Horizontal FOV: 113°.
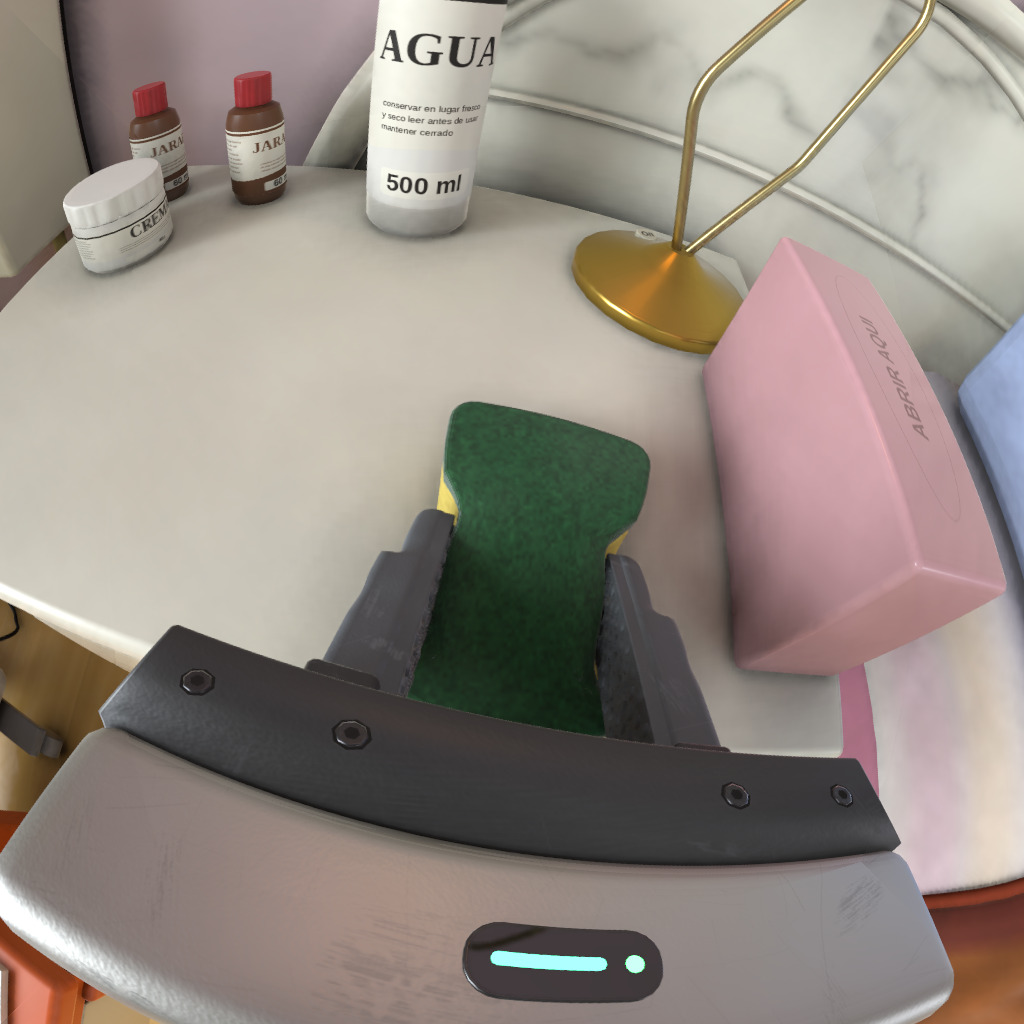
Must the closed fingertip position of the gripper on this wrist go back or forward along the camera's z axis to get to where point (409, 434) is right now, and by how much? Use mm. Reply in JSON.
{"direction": "forward", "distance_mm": 35}

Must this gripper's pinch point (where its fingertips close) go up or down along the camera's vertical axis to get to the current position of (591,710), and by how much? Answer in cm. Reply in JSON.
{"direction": "down", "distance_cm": 3.3}

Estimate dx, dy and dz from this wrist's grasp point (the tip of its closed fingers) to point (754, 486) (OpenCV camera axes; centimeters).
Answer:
(8.5, -2.4, 2.2)

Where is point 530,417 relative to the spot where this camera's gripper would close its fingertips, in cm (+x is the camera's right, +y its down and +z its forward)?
(0.2, -4.4, 0.8)

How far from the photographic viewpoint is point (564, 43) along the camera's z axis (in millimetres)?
225

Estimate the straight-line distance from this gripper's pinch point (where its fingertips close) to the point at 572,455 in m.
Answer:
0.04

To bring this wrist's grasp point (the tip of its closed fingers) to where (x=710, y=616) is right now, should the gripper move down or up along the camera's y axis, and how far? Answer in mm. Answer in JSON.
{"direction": "down", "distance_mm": 22}

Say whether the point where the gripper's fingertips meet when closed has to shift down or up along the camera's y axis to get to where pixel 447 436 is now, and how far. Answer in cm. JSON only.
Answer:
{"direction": "up", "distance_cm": 3.7}

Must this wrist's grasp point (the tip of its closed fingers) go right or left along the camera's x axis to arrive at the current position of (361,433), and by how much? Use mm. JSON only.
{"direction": "left", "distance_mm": 59}

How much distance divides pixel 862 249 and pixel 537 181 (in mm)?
260

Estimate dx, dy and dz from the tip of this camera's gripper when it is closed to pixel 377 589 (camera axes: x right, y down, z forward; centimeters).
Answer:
(-3.1, 0.1, -4.8)

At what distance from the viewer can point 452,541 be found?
13.6 centimetres

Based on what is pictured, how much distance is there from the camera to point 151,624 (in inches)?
5.23

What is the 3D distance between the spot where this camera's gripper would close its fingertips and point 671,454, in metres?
0.09

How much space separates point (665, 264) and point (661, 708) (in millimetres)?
236

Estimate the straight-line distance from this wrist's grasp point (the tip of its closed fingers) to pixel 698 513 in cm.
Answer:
8.3

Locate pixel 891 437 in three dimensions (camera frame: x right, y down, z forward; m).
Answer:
(0.102, -0.020, 0.112)

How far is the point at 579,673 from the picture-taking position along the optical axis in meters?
0.12

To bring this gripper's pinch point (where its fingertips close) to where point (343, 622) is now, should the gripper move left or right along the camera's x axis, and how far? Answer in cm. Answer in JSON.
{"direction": "left", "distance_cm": 3.5}

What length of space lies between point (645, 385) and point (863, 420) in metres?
0.12
